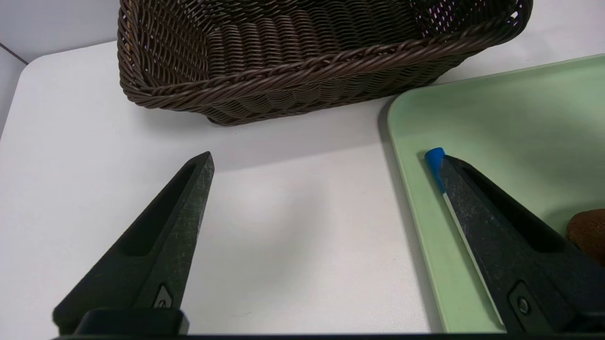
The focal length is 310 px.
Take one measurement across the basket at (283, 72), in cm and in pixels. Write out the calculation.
Real span: about 27.2 cm
Opposite edges: (118, 63), (461, 63)
Apparent span = 461 - 118 = 343 px
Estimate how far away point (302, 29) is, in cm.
33.4
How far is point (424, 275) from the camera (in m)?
0.238
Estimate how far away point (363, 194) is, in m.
0.269
